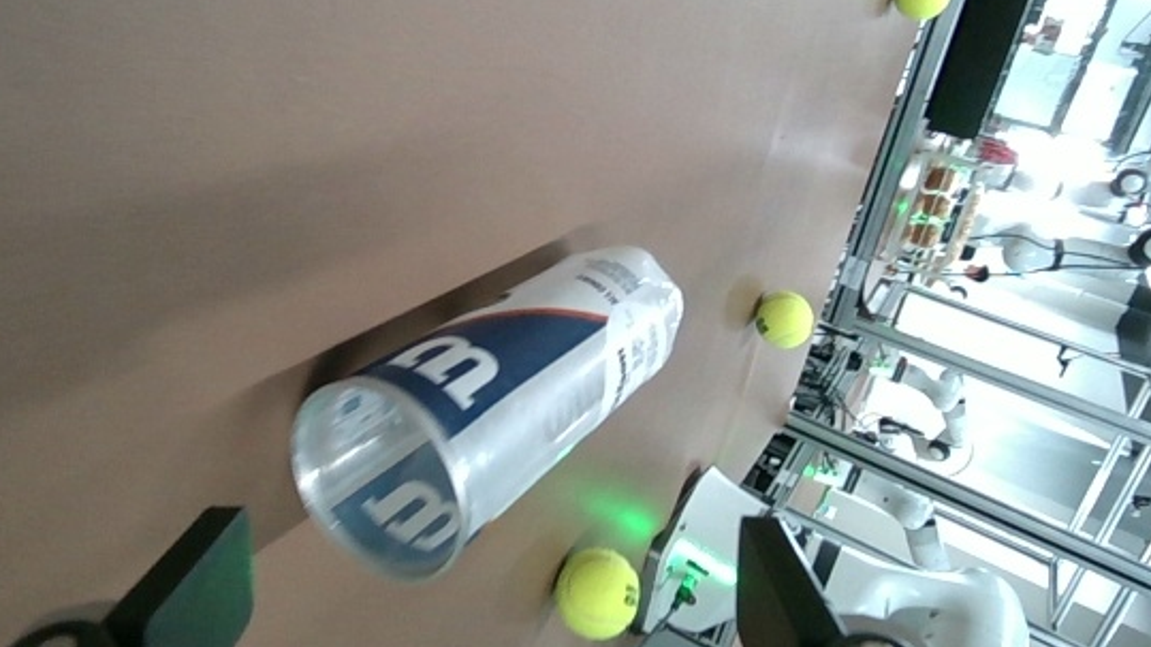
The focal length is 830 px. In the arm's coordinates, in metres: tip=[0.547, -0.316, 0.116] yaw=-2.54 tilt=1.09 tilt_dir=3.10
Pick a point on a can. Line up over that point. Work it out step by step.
Can: pixel (481, 376)
Going straight down, the gripper lands at: (116, 337)
Offset right in the picture ~ 0.092 m
Offset up in the picture ~ -0.069 m
Picture right, in the arm's axes = (cos(yaw), sin(yaw)) = (cos(-2.54), sin(-2.54)) = (-0.824, -0.566)
Picture up, in the arm's axes = (-sin(yaw), cos(yaw)) = (0.566, -0.824)
Move = offset right * picture right + offset up * picture up = 0.092 * (-0.824, -0.566) + (-0.069) * (0.566, -0.824) = (-0.115, 0.005) m
New position = tip + move = (0.547, -0.316) + (-0.115, 0.005) = (0.432, -0.311) m
Length of the move = sqrt((-0.115)**2 + 0.005**2) = 0.115 m
Lined up already (within 0.02 m)? 0.115 >= 0.02, so no
